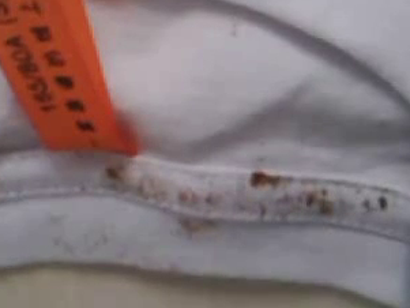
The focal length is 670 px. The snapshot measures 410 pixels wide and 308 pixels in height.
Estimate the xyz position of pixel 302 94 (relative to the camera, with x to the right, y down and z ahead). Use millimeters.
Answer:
(18, -11, 122)

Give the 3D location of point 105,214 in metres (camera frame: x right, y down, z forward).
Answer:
(-0.020, 0.012, 0.136)

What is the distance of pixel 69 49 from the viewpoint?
0.107 m

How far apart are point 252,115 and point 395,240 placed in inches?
1.56

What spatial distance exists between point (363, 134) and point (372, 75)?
1.2cm

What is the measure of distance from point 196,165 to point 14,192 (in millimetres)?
37

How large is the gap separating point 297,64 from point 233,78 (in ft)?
0.038

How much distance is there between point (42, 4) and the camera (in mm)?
101

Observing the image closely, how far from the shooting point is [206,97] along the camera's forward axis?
4.77 inches

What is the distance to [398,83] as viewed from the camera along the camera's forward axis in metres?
0.120

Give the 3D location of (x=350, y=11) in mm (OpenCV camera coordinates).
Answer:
(25, -25, 117)

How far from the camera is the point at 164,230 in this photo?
13.7cm

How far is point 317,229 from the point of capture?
13.7 cm

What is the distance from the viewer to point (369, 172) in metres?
0.131

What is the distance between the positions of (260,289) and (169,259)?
2.1cm

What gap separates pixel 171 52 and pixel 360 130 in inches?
1.49

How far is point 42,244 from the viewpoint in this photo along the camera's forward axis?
0.141 meters

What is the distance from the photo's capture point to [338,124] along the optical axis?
0.126 meters
